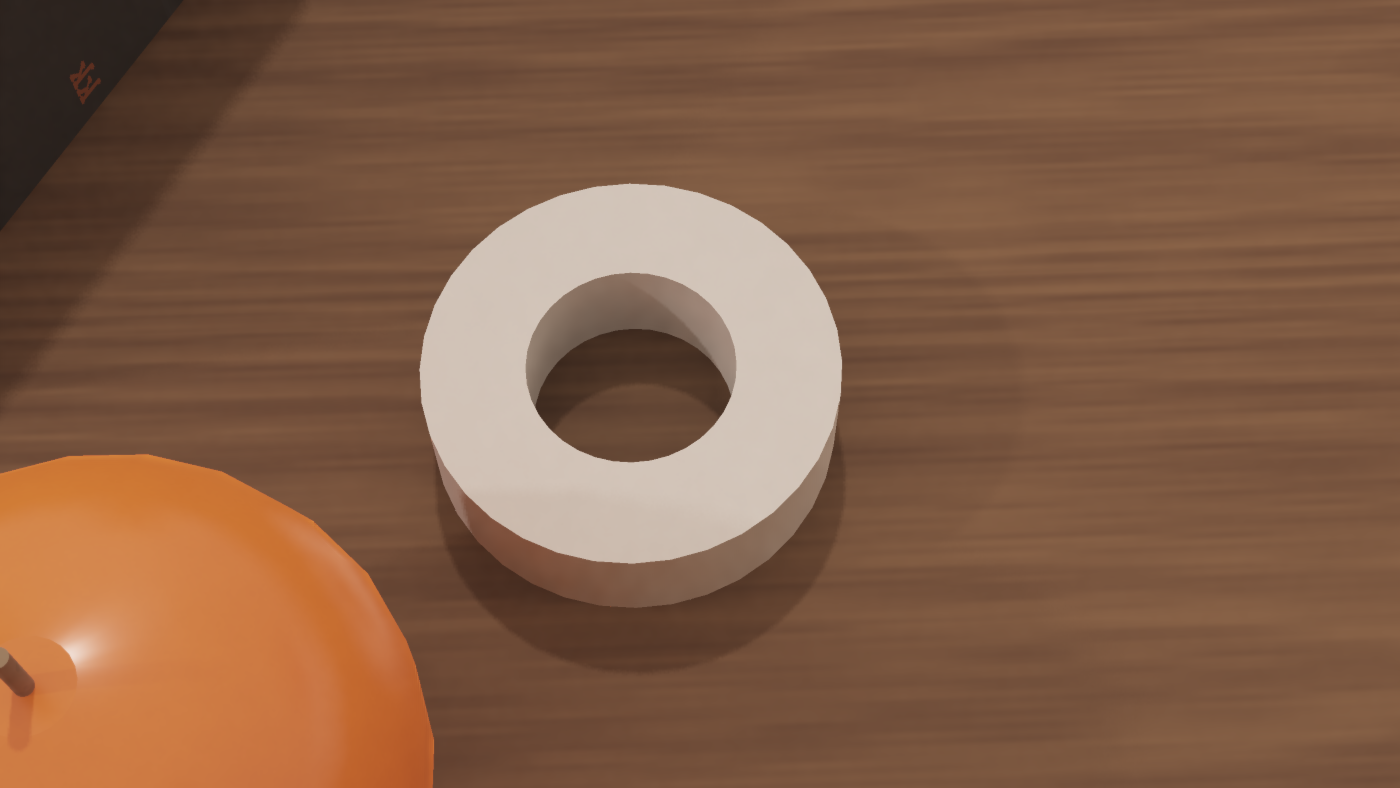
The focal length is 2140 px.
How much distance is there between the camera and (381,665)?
26.7cm

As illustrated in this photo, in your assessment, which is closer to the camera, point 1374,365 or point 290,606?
point 290,606

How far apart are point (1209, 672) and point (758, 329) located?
0.281 feet

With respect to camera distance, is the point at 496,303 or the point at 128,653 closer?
the point at 128,653

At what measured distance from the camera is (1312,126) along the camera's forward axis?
365 millimetres

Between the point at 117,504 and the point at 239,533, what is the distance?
0.049ft

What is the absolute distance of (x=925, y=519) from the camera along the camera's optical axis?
1.096ft

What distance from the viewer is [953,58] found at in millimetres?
371

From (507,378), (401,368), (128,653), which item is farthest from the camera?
(401,368)

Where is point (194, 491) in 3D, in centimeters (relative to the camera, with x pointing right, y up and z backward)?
(-6.3, -1.2, -26.6)

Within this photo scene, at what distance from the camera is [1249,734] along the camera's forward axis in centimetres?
31.9

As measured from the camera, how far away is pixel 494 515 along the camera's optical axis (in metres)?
0.314

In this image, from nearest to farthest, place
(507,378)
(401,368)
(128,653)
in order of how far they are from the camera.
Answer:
(128,653) → (507,378) → (401,368)

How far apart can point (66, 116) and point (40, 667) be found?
141mm

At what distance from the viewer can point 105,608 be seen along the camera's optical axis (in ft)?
0.813

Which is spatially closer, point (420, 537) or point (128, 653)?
point (128, 653)

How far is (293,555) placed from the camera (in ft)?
0.867

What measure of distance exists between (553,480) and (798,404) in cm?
3.8

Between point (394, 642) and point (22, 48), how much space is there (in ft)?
0.414

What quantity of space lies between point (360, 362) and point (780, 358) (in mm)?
70

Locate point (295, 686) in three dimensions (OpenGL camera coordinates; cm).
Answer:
(-4.8, -3.4, -25.2)

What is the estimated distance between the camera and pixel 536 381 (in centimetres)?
33.9

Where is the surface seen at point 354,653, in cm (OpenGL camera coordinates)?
(-4.2, -3.2, -26.2)
